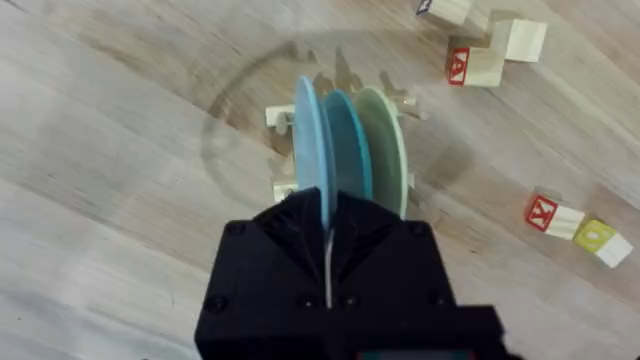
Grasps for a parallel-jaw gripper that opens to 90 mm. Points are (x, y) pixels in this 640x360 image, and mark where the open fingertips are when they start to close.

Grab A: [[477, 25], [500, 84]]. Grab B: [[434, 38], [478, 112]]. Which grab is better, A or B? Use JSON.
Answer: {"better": "A", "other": "slips"}

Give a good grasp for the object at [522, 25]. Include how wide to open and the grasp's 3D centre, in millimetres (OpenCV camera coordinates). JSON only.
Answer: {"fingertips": [[474, 20], [507, 85]], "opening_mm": 64, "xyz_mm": [142, -103, 311]}

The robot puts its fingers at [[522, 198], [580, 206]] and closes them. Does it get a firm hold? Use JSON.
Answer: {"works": true}

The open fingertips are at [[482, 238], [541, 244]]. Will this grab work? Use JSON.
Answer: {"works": false, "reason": "misses"}

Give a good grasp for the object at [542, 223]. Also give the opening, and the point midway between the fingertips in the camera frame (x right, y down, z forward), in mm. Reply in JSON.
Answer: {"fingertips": [[523, 229], [571, 199]], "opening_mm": 55, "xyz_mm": [223, 40, 364]}

